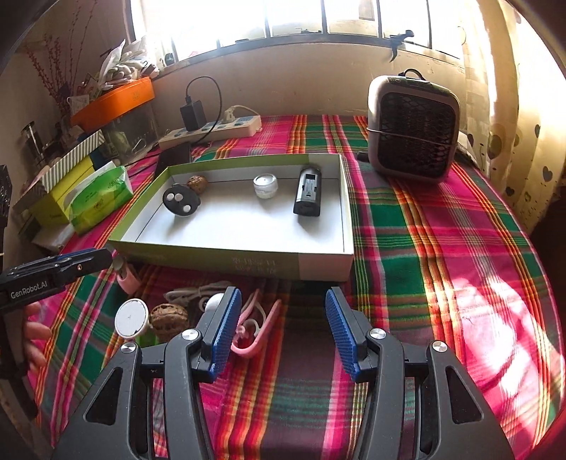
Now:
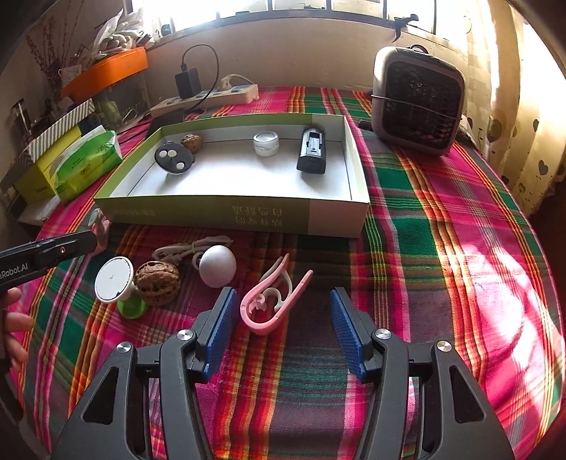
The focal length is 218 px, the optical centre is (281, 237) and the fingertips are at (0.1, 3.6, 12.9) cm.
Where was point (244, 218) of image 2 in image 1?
[243, 267]
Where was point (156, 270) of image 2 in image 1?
[167, 312]
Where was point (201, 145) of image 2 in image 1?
[206, 186]
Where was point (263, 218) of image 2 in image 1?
[259, 266]
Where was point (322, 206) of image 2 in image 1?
[310, 259]
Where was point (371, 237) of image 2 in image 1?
[359, 280]
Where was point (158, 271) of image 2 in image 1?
[169, 314]
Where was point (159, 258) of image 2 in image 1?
[170, 299]
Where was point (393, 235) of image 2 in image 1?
[381, 277]
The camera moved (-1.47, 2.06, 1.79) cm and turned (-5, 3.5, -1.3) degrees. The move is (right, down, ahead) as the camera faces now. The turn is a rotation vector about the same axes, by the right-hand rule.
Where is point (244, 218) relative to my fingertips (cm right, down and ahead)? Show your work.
Same point in image 1: (243, 267)
Lens distortion: small
With the camera's turn undone = (243, 267) rotated by (5, -3.5, 1.3) degrees = (229, 247)
Parallax in y = 247 - 218 = 29 px
Pixels from centre = 247 - 237 = 10 px
Depth = (focal length * move down - pixels from centre * move ahead) / parallax = (218 * 2.06 - 10 * 1.79) / 29 = (449.08 - 17.9) / 29 = 431.18 / 29 = 14.9 cm
Right of the camera = (x - centre x) * depth / focal length = (244 - 281) * 14.9 / 218 = -2.5 cm
Down from the camera = (y - centre y) * depth / focal length = (218 - 237) * 14.9 / 218 = -1.3 cm
Offset = (right, down, depth) - fingertips = (-2.5, -1.3, 14.9) - (0.1, 3.6, 12.9) = (-2.6, -4.9, 2.0) cm
Would the fingertips close on that exact spot? no
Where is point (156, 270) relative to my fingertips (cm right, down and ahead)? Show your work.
Same point in image 1: (167, 312)
Lens distortion: too large to triangulate
Depth by eye ~ 11.5 cm
Right of the camera ~ -7.6 cm
Down from the camera ~ 2.0 cm
Offset = (right, down, depth) - fingertips = (-7.6, 2.0, 11.5) - (0.1, 3.6, 12.9) = (-7.7, -1.6, -1.4) cm
Would the fingertips close on that exact spot? no
